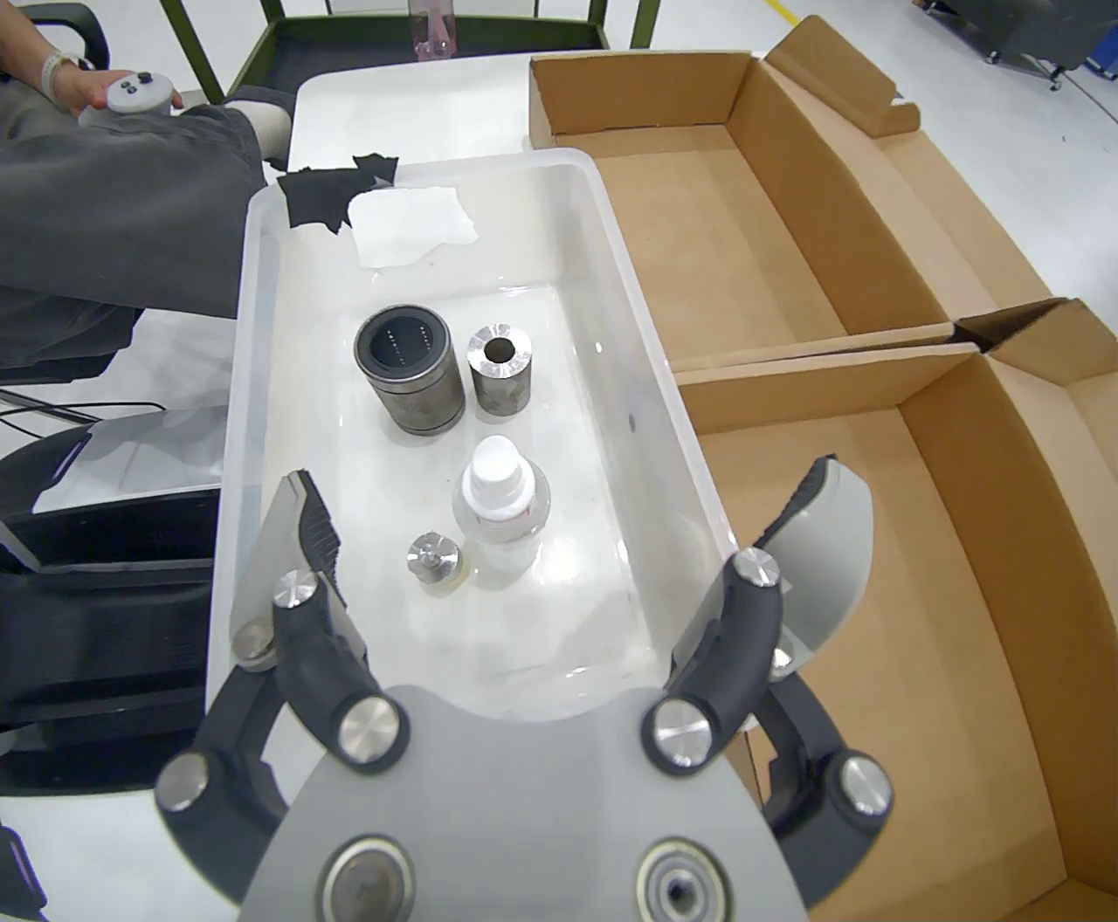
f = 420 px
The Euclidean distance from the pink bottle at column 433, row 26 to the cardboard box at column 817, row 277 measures 75.3 cm.
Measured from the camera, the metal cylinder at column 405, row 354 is 25.9 cm away.
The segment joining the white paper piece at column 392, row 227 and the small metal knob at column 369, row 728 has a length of 28.1 cm.
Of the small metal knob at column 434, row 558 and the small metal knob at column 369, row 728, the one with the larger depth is the small metal knob at column 434, row 558.
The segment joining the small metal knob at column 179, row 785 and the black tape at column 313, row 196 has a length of 27.3 cm.
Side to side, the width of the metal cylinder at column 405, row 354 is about 4.7 cm.
